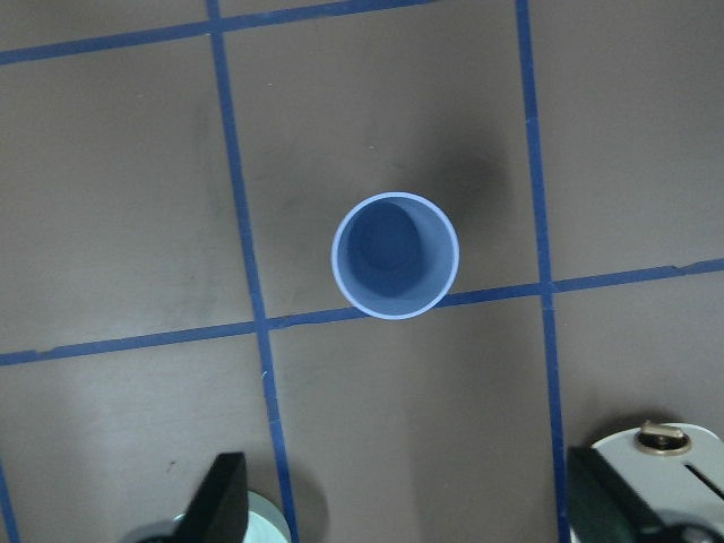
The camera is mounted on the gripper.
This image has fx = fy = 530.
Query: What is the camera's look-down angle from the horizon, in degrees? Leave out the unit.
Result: 82
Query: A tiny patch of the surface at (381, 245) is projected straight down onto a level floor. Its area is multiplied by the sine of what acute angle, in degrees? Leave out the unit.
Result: 90
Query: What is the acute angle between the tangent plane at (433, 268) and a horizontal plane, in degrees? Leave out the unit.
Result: 85
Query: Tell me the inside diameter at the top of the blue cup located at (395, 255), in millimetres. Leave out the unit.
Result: 73
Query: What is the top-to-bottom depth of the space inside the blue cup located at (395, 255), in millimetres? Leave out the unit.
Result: 103
